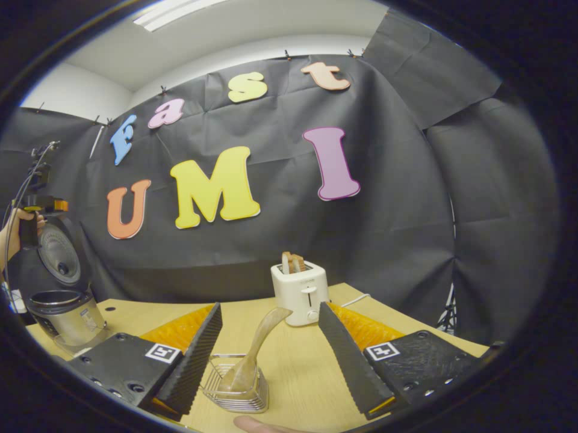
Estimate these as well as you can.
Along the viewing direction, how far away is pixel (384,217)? It's 64.4 centimetres away.
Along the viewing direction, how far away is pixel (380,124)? It's 65.7 centimetres away.
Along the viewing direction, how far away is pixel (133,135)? It's 79.0 centimetres away.
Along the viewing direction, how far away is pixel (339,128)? It's 67.9 centimetres away.
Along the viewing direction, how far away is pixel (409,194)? It's 62.9 centimetres away.
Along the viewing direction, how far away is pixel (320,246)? It's 67.3 centimetres away.
